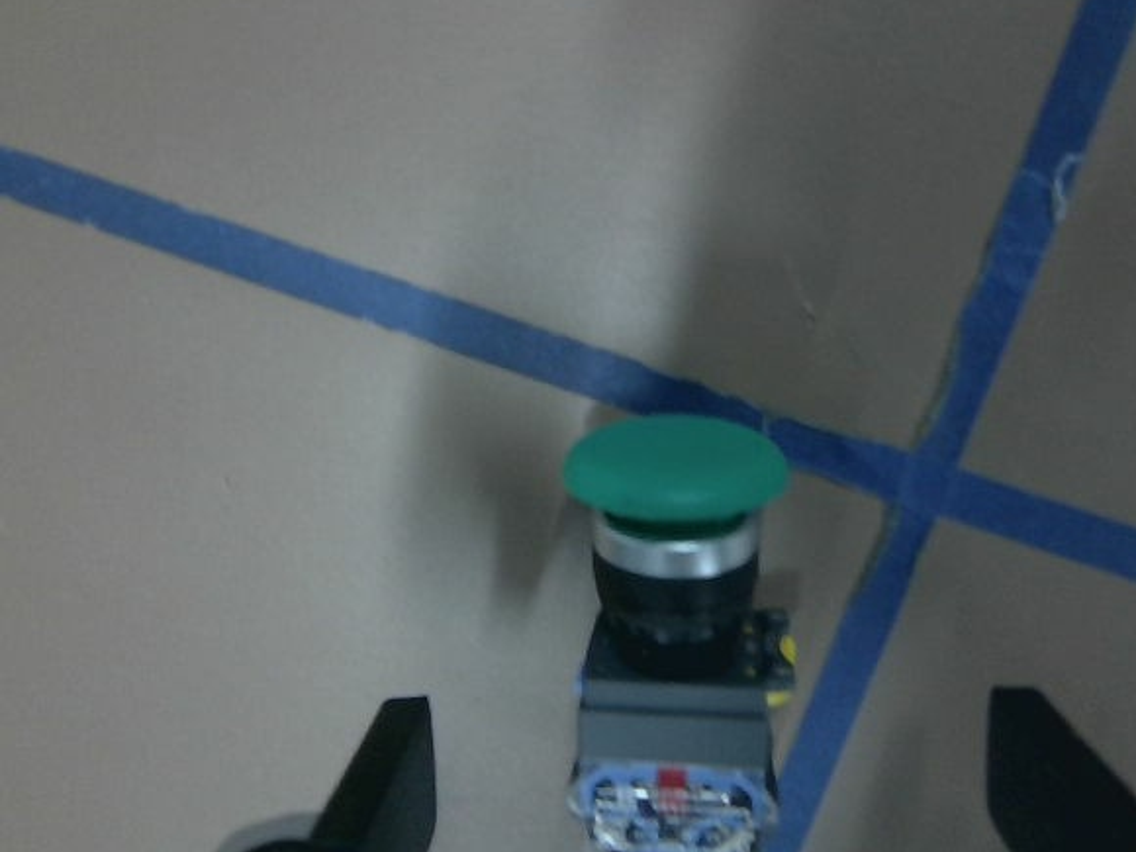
Lengthwise, the green button @ (668, 471) comes in at around 0.037 m.
